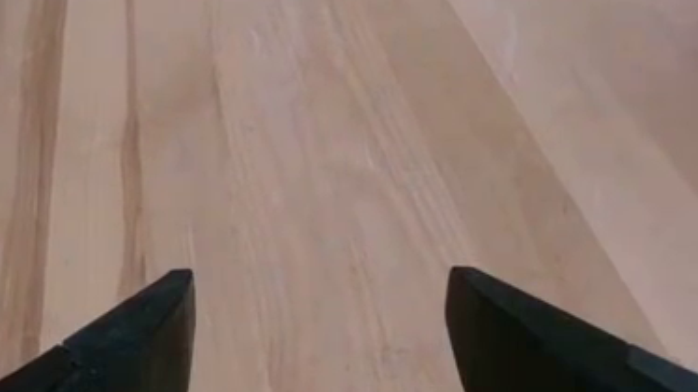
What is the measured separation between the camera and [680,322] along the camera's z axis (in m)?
0.237

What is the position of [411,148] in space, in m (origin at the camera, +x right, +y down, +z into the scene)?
(0.028, -0.023, 0.294)

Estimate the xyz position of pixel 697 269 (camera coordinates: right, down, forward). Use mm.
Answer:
(130, 28, 250)

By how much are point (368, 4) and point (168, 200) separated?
0.172 metres

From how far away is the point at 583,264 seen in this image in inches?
9.96

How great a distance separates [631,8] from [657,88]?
62 millimetres

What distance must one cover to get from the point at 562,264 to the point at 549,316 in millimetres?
173

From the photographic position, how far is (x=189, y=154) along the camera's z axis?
29.8 centimetres

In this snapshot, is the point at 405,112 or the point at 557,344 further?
the point at 405,112

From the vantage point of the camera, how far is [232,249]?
263 millimetres

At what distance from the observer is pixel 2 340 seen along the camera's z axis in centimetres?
24.0

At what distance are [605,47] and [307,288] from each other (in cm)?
20.1

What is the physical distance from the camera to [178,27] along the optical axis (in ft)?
1.189

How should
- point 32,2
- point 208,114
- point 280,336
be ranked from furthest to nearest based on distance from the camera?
point 32,2
point 208,114
point 280,336

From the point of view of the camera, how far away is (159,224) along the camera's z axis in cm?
27.3

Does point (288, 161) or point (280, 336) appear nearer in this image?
point (280, 336)

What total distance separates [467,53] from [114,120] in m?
0.193

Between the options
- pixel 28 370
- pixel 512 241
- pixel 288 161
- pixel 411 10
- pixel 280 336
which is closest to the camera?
pixel 28 370

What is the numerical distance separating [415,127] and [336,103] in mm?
43

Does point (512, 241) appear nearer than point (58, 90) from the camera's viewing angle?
Yes

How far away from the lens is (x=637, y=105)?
0.992 feet

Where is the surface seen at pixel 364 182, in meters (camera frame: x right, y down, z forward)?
(0.006, -0.006, 0.283)

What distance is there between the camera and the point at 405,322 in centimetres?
24.0
